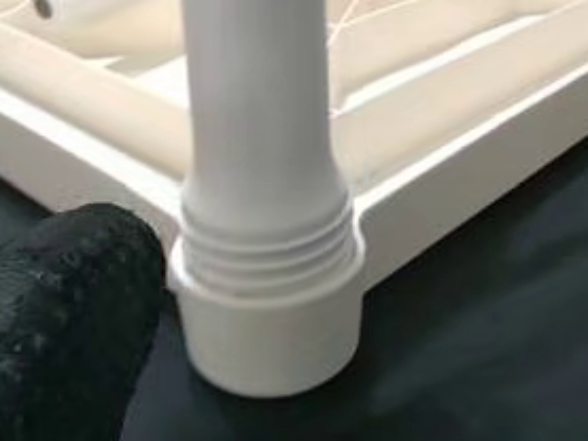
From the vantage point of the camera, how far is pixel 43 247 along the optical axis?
8.3 cm

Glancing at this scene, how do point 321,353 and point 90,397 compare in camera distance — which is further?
point 321,353

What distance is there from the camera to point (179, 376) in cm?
24.7

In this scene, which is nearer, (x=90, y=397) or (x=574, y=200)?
(x=90, y=397)

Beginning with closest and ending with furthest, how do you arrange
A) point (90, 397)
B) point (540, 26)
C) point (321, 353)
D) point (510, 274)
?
point (90, 397)
point (321, 353)
point (510, 274)
point (540, 26)

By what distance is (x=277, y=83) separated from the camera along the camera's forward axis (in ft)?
0.621

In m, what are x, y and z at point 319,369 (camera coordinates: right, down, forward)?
(0.007, 0.039, 0.233)

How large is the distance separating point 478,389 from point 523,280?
0.172ft

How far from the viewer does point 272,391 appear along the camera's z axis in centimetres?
23.2

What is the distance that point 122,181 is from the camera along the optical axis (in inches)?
9.67

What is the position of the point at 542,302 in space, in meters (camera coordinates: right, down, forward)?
(0.079, 0.026, 0.269)

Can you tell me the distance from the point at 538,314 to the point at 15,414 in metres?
0.220

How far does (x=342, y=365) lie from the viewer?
241 mm

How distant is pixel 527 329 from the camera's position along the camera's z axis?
0.259 meters

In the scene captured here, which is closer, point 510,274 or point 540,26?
point 510,274

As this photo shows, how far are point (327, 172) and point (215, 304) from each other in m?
0.043

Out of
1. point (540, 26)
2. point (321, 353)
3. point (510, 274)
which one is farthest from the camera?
point (540, 26)

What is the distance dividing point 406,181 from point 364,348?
0.051 meters

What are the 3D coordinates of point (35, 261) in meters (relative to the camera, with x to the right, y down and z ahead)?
(-0.023, 0.004, 0.080)

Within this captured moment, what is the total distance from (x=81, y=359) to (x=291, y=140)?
4.89 inches

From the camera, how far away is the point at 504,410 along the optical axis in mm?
232

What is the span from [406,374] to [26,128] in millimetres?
153

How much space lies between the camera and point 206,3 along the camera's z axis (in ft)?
0.597
